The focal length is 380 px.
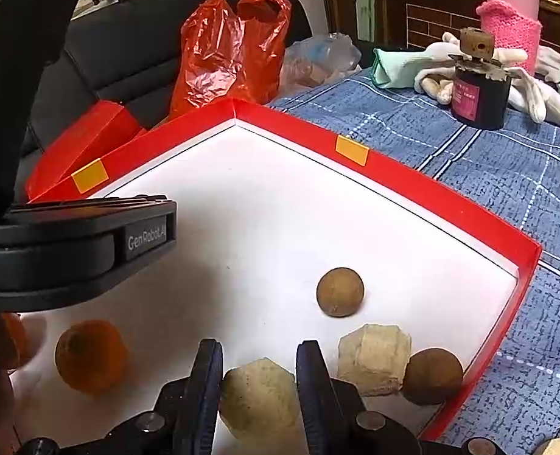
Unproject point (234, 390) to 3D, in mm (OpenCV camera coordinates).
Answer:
(-15, 55, 118)

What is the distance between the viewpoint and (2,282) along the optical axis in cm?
6.1

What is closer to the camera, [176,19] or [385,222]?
[385,222]

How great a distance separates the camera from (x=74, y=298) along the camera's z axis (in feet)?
0.240

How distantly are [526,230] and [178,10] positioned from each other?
3.876 feet

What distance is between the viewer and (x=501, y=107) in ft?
0.976

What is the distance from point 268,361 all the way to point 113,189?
198 millimetres

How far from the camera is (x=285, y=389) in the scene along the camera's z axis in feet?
0.393

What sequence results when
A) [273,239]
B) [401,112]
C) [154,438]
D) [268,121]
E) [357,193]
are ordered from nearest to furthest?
[154,438] < [273,239] < [357,193] < [268,121] < [401,112]

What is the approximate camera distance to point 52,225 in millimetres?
68

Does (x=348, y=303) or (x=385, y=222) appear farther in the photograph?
(x=385, y=222)

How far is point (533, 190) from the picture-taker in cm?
23.5

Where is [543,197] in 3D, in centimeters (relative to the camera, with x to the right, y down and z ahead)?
(19.9, -2.6, 23.1)

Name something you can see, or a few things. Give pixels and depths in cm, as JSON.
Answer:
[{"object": "brown round fruit", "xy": [341, 292], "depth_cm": 16.1}, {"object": "darker brown ball", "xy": [433, 376], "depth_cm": 12.7}, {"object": "white floor", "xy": [378, 236], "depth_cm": 21.0}, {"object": "orange fruit", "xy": [92, 356], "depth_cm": 13.6}, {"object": "pale faceted fruit", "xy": [259, 402], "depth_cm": 11.6}]

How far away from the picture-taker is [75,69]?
2.852 ft

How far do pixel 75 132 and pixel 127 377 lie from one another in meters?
0.796

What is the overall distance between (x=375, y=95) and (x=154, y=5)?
0.977 meters

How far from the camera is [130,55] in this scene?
0.970 m
